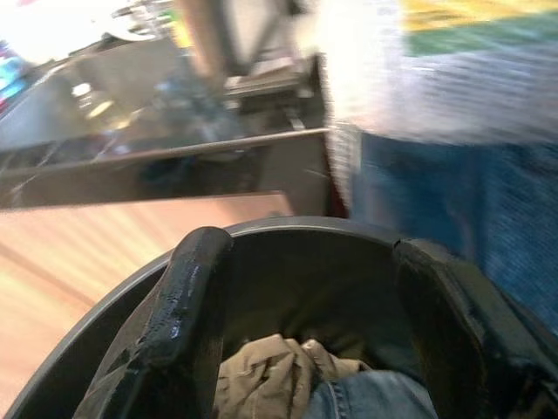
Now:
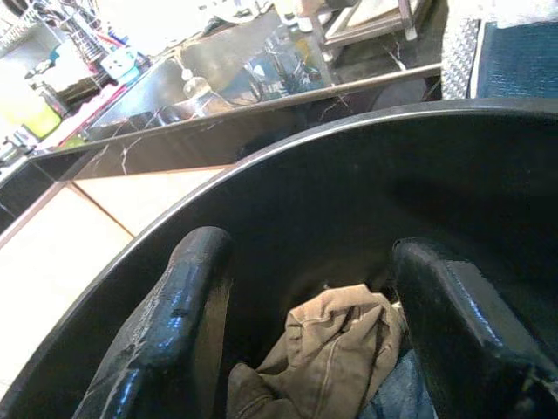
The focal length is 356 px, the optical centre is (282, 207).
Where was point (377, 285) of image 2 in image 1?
[288, 332]
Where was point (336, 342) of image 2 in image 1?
[259, 391]
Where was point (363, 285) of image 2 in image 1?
[277, 335]
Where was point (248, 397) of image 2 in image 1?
out of view
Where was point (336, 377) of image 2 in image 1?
out of view
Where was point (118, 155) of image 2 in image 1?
[10, 195]
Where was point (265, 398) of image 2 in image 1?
out of view
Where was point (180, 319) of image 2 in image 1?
on the gripper
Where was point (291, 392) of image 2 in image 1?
out of view
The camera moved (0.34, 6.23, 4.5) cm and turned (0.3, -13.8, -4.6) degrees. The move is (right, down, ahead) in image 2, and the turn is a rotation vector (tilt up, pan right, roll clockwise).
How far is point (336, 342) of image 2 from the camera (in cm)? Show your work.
Same point in image 1: (259, 391)
Lens distortion: small
Corrected for the turn = (259, 391) rotated by (-0.3, 13.8, 4.6) degrees = (330, 396)
Parallax in y = 396 - 342 = 54 px
Pixels from centre = 396 - 207 = 189 px
Depth = (focal length · move down - pixels from centre · move ahead) / parallax = (356 · 6.23 - 189 · 4.5) / 54 = (2217.88 - 850.5) / 54 = 1367.38 / 54 = 25.3 cm
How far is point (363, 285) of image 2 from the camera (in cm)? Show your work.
Same point in image 1: (277, 335)
Lens distortion: small
Corrected for the turn = (277, 335) rotated by (-0.3, 13.8, 4.6) degrees = (353, 343)
Parallax in y = 343 - 285 = 58 px
Pixels from centre = 343 - 207 = 136 px
Depth = (focal length · move down - pixels from centre · move ahead) / parallax = (356 · 6.23 - 136 · 4.5) / 58 = (2217.88 - 612) / 58 = 1605.88 / 58 = 27.7 cm
